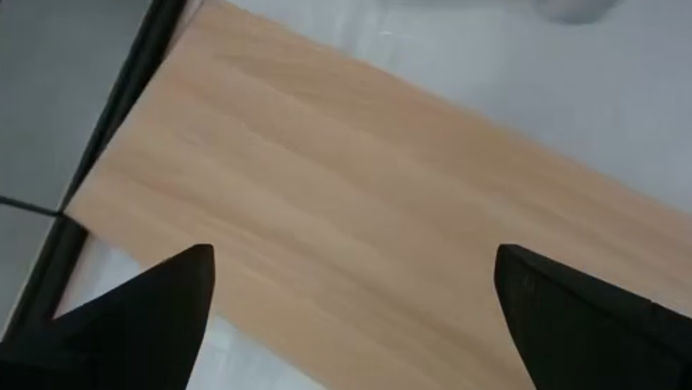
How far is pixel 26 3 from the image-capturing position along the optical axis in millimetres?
402

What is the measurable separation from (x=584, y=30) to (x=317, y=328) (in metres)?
0.302

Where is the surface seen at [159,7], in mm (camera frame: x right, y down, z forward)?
(-162, -162, 377)

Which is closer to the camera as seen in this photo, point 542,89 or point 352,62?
point 352,62

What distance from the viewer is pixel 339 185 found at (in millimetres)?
297

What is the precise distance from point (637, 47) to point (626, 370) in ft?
1.190

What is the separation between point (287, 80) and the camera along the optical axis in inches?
12.48

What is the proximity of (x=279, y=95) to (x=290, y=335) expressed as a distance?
0.526 ft

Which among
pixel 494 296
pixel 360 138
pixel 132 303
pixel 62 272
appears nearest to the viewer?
pixel 132 303

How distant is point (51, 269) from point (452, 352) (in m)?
0.296

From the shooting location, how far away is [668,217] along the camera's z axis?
28.4cm

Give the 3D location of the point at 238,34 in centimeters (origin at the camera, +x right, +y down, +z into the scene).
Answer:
(-8.0, -11.9, 32.8)

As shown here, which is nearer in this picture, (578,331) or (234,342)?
(578,331)

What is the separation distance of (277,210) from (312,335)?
0.081 metres

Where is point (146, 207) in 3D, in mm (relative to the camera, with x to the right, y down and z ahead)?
(-135, 9, 297)

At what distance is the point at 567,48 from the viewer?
1.178 ft

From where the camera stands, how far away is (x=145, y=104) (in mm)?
318

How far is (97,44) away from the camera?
37.6 centimetres

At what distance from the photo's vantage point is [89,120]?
36.1 cm

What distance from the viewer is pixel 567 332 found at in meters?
0.084

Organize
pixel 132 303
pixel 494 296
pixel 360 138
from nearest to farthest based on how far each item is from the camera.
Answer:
pixel 132 303, pixel 494 296, pixel 360 138

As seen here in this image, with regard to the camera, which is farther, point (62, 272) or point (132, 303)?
point (62, 272)
